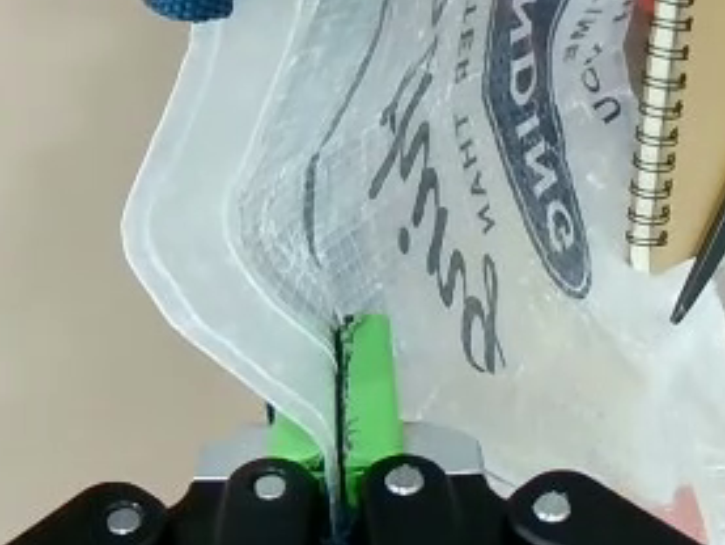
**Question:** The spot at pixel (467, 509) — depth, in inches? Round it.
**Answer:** 4 in.

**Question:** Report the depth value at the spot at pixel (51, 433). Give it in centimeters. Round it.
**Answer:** 38 cm.

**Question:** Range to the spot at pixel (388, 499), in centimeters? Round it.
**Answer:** 11 cm.

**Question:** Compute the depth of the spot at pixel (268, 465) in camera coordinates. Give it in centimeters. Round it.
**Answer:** 11 cm.

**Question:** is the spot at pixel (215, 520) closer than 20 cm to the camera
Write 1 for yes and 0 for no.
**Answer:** 1

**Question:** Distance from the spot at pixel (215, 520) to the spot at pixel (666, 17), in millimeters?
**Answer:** 183 mm.

